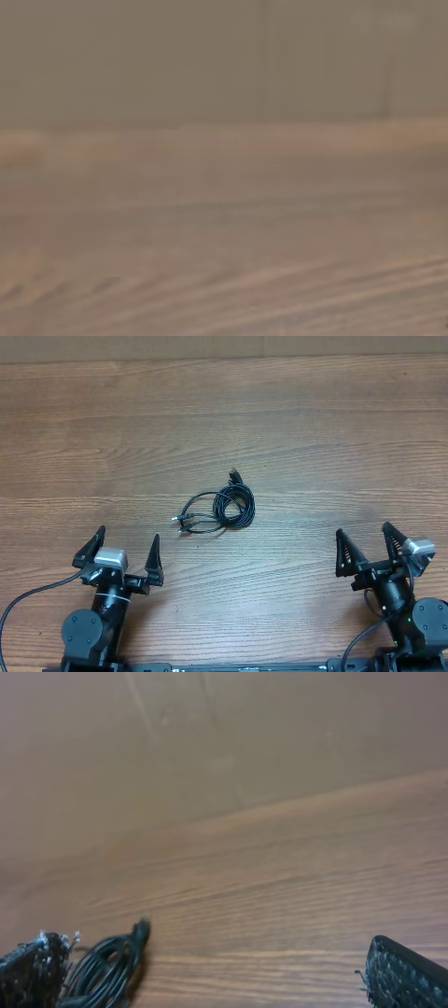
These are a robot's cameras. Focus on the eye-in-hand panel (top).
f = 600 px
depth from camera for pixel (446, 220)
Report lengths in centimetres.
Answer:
47.5 centimetres
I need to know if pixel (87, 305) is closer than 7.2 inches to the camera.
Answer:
no
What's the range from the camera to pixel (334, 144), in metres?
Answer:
0.595 metres
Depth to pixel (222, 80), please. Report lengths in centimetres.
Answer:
61.5 centimetres
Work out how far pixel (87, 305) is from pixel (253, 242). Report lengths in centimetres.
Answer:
12.8 centimetres
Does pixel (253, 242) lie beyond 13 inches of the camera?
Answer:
yes
